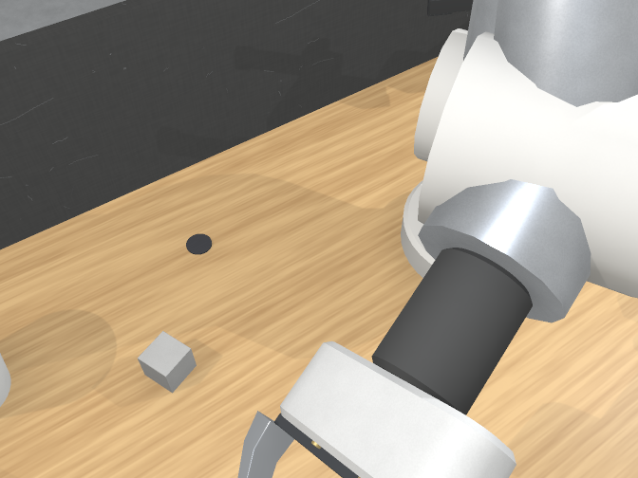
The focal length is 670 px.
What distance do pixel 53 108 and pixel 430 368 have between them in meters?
0.58

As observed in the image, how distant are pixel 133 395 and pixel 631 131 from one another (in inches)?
16.56

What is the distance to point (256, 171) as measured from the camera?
2.280 feet

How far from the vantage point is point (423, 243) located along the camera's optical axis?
13.48 inches

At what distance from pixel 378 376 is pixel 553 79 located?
0.503 ft

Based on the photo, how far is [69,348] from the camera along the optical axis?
570 mm

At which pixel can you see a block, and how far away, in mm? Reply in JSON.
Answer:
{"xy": [167, 361], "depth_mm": 528}

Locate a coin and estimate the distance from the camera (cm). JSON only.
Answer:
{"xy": [198, 244], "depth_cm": 63.4}

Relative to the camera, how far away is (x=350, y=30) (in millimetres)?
895

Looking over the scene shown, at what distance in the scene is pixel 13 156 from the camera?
0.74 meters

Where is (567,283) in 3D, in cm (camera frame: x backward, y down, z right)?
(-29.3, 2.0, 11.1)

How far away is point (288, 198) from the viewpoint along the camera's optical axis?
671 mm

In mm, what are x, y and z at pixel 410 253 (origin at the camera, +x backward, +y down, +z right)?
(-605, 13, 83)

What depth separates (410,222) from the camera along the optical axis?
23.84 inches

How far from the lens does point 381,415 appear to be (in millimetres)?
284
